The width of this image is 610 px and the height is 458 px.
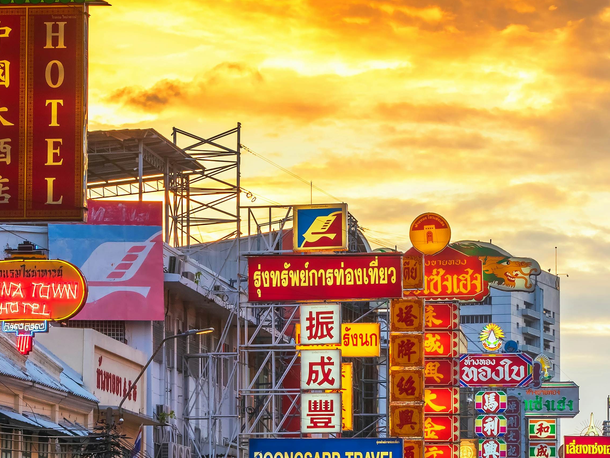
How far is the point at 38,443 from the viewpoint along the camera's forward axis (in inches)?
2127

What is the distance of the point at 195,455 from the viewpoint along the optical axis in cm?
7628

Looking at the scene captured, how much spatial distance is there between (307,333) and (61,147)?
33.4 metres

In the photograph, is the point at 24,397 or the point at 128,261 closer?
the point at 24,397

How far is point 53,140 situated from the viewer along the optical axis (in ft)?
115

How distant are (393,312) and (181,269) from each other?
10.3 m

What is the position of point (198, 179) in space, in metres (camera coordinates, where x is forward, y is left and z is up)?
(73.99, 4.21, 1.94)

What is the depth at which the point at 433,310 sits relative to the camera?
69.2 metres

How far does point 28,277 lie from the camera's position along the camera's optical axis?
120 feet

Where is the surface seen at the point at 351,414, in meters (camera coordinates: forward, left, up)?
(75.20, -1.91, -7.58)

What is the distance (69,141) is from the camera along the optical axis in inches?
1374

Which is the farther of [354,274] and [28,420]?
[354,274]

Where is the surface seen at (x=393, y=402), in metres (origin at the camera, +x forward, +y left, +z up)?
(67.13, -3.21, -6.35)

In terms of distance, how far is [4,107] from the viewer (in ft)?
114

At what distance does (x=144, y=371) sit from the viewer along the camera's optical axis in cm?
6101

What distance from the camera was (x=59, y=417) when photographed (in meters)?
56.5

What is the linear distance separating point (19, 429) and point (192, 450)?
24803 millimetres

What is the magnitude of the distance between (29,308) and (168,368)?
3845 cm

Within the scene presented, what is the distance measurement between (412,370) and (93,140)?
15.4 m

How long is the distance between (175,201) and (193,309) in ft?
22.1
